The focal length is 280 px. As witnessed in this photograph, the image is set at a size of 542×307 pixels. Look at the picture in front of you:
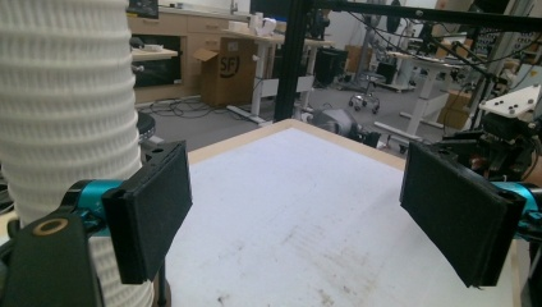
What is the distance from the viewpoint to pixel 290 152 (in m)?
0.63

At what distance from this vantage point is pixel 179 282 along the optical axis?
0.30 meters

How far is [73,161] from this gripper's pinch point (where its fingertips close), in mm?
128

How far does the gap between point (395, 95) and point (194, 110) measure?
3328mm

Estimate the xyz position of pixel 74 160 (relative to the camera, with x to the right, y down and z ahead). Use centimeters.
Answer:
(-11.1, 0.4, 15.5)

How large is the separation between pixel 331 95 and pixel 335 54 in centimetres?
89.6

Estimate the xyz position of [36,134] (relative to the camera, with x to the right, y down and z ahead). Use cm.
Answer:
(-12.3, -1.0, 14.4)

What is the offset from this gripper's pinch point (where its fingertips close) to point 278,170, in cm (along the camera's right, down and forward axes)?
(0.4, 2.7, 43.7)

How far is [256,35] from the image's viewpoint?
223.3 centimetres

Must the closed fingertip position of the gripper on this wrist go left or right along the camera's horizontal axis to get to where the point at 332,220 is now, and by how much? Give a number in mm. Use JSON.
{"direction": "right", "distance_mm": 87}

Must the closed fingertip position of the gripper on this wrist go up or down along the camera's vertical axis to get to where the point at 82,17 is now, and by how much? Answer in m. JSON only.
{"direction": "up", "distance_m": 0.075}

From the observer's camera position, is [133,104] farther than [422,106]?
No

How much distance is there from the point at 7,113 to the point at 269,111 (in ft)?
9.11

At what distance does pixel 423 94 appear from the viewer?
2.50 metres

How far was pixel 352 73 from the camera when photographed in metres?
5.12

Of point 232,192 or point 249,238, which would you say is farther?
point 232,192

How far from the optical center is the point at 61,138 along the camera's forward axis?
0.486ft

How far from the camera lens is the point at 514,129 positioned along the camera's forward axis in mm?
344

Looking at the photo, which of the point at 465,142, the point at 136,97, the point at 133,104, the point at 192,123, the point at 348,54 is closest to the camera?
the point at 133,104

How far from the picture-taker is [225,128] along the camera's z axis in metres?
2.35

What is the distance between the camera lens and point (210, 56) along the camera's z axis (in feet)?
8.32

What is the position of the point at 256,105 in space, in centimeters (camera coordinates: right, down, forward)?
(-13.4, -42.7, 249.1)

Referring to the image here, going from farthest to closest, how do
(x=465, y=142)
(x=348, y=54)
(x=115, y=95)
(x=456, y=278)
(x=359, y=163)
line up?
1. (x=348, y=54)
2. (x=359, y=163)
3. (x=465, y=142)
4. (x=456, y=278)
5. (x=115, y=95)

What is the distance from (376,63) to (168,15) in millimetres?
3992

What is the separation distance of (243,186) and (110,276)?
295mm

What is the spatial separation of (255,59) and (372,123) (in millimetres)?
1469

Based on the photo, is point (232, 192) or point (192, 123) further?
point (192, 123)
